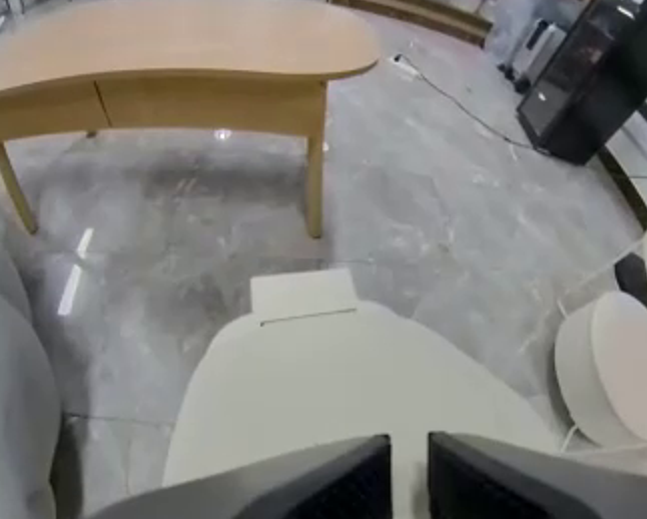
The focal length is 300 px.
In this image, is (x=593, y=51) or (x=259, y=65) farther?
(x=593, y=51)

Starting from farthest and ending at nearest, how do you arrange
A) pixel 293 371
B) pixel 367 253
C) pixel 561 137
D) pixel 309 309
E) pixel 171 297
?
pixel 561 137
pixel 367 253
pixel 171 297
pixel 309 309
pixel 293 371

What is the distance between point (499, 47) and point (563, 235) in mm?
2000

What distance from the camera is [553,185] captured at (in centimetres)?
117.2

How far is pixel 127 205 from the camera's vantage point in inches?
32.84

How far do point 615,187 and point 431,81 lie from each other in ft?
4.514

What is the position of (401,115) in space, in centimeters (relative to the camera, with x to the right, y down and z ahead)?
(31.8, -64.5, 124.4)

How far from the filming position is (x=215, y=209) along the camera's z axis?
0.852m

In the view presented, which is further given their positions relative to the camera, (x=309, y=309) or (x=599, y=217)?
(x=599, y=217)

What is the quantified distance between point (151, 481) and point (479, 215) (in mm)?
1179

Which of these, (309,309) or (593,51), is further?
(593,51)

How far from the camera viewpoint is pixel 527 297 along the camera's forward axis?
0.793m

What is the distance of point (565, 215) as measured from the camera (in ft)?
3.488

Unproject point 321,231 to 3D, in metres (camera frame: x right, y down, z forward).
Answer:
(-0.006, -0.076, 0.822)

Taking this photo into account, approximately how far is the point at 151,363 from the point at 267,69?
23.81 inches

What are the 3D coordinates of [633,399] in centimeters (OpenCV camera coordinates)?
(72.8, 33.2, 42.5)

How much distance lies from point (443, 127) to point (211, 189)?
1.013 m

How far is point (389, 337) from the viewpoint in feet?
0.908

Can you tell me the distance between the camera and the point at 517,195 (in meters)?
1.071

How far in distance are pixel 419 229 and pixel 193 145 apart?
78.7 centimetres

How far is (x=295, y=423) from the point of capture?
0.226 metres

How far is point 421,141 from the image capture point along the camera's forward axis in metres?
1.157

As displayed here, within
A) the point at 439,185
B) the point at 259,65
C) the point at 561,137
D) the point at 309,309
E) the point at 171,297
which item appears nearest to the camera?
the point at 309,309
